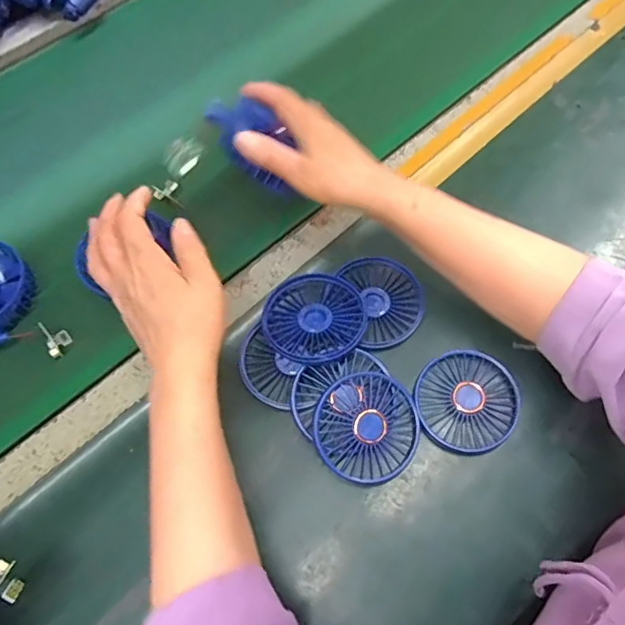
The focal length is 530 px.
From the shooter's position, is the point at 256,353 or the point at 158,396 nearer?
the point at 158,396

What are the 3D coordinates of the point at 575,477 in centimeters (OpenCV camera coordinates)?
(21.6, 13.5, 41.3)

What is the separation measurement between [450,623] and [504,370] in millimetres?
202

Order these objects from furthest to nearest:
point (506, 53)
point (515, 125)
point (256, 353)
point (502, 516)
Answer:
point (506, 53), point (515, 125), point (256, 353), point (502, 516)

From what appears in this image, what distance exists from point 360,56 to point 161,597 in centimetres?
65.7

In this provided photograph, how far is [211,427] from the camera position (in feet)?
1.163

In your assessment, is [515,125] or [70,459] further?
[515,125]

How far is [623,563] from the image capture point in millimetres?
277

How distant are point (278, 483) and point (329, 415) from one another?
0.070 metres

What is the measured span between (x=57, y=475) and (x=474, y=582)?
33.5 cm

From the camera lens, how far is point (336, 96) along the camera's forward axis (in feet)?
2.308

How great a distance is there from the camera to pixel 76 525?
0.425 m

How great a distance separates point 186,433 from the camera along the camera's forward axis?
0.345 meters

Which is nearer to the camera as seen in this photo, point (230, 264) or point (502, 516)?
point (502, 516)

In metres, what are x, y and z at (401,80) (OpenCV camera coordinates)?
(0.126, -0.320, 0.746)

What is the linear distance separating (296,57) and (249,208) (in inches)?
9.06

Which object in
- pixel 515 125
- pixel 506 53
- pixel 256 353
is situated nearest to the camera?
pixel 256 353

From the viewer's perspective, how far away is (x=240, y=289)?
0.497 meters

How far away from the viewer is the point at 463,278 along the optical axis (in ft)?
1.388

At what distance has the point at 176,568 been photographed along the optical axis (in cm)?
31.5

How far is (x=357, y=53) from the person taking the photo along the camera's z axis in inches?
27.77

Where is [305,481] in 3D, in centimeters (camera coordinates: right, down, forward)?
(-0.5, 13.8, 42.4)

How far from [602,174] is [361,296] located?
11.20 inches
